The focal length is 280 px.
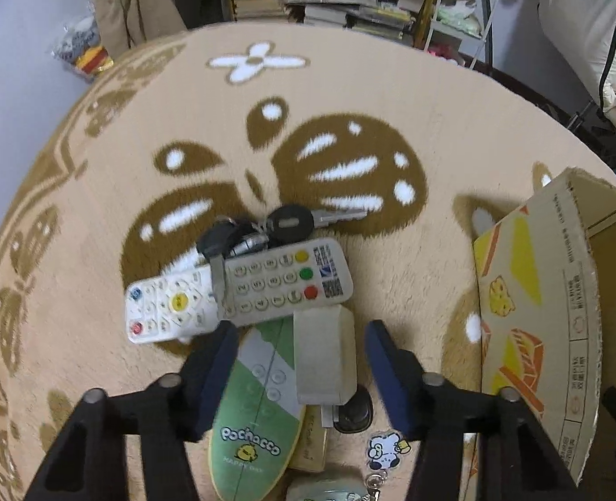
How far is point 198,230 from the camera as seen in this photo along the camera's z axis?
18.1cm

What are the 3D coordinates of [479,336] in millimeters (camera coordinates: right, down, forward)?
(124, 61, 164)

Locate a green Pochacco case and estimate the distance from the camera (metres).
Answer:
[256,415], 0.143 metres

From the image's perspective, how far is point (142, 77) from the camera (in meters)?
0.27

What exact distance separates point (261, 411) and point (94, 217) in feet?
0.68

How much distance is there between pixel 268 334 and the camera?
16.3 centimetres

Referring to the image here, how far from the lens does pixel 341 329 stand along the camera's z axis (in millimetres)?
126

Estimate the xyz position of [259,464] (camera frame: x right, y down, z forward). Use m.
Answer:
(-0.029, 0.131, 0.130)

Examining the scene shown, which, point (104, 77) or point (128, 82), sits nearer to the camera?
point (128, 82)

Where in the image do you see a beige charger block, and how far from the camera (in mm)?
(325, 355), 121 mm

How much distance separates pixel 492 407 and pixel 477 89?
1.178ft

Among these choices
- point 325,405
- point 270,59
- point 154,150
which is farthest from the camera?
point 270,59

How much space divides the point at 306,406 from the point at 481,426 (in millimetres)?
111

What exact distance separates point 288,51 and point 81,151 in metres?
0.27

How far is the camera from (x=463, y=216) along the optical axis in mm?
192

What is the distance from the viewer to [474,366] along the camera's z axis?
0.518 ft

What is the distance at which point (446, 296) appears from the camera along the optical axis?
0.17 m

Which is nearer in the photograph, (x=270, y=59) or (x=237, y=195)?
(x=237, y=195)

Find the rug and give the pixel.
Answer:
[395,96]

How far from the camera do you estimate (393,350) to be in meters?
0.09
